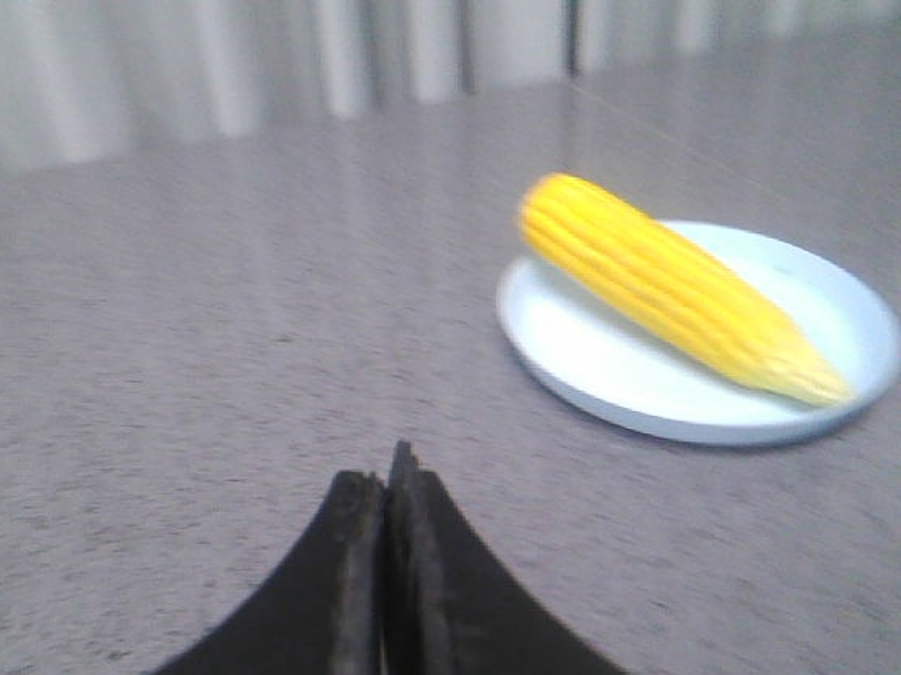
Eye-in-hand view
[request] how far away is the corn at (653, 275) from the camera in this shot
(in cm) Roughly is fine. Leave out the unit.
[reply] 38
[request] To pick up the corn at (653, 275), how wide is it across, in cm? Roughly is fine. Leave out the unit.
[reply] 4
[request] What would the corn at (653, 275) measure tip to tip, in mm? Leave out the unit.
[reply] 183
